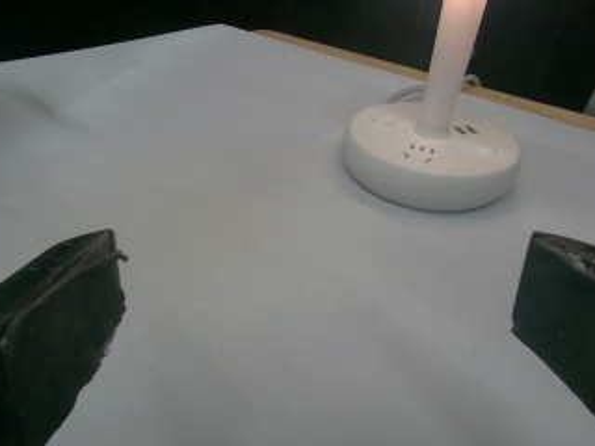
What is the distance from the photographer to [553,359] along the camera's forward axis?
0.077m

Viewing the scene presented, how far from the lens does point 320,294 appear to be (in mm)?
203

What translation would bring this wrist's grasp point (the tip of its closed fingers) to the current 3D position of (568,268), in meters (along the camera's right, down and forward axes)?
(0.046, 0.000, -0.039)

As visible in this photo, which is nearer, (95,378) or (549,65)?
(95,378)

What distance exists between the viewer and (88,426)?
14.5cm

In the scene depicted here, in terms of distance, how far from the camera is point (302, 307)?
7.71 inches

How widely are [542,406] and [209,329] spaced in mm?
140

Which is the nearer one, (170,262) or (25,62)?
(170,262)

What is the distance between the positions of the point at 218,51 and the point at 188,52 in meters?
0.039

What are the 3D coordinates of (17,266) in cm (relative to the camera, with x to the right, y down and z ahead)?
(-14.9, 2.3, 20.5)

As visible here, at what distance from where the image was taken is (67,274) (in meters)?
0.063

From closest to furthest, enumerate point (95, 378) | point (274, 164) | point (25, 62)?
point (95, 378) → point (274, 164) → point (25, 62)

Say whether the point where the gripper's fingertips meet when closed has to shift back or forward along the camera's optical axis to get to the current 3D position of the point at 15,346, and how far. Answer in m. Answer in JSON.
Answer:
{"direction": "back", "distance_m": 0.060}

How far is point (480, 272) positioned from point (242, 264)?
12.8 centimetres

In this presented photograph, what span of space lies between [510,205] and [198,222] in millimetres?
204

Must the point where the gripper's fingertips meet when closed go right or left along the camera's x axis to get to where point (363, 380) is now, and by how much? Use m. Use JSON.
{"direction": "right", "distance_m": 0.025}

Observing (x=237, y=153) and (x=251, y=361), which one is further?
(x=237, y=153)

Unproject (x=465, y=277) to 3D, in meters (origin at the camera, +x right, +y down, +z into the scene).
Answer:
(0.089, 0.029, 0.219)

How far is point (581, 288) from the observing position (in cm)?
7.2

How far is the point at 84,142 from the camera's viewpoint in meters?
0.316

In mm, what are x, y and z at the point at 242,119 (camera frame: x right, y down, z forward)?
(-50, -93, 361)

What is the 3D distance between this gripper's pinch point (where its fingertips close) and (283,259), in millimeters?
110

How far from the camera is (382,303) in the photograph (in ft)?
0.658

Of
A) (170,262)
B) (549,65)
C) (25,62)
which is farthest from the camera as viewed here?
(549,65)

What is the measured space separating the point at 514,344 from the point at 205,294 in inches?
5.70

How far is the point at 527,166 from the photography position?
31.9cm

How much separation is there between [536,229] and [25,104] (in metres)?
0.436
